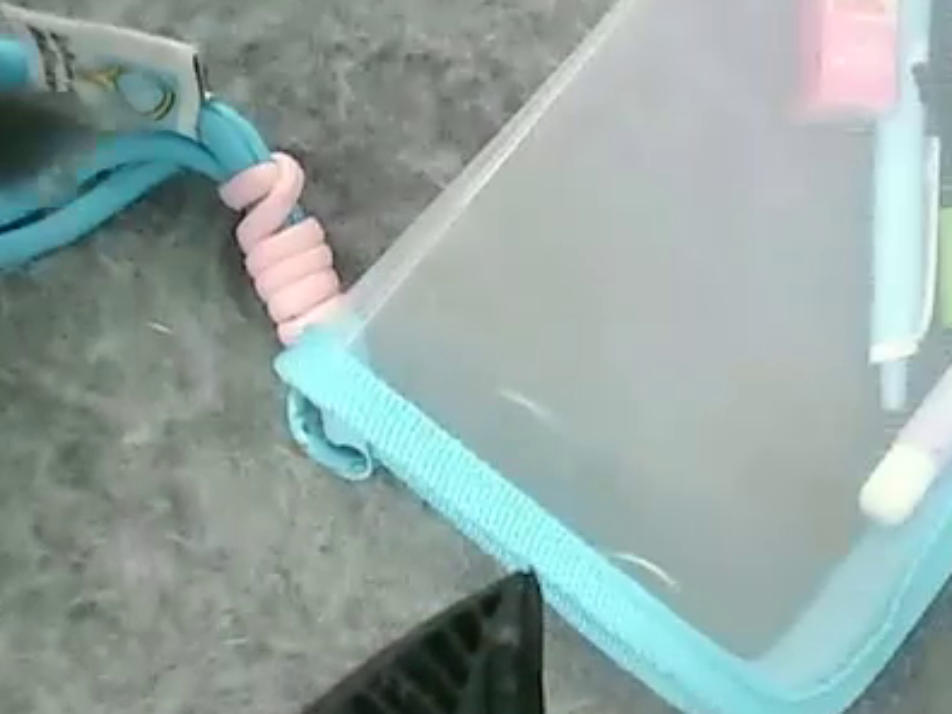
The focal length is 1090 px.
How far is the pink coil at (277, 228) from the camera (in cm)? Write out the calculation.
True size: about 3.0 cm
Edges: (256, 167), (310, 322)
Size in the image = sqrt((310 - 256)^2 + (322 - 167)^2) = 164 px
Distance from the camera = focal length * true size / size in the image = 1090 * 3.0 / 164 = 19.9 cm
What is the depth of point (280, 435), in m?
0.22
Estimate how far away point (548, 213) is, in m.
0.23
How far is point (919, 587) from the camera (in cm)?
22.2
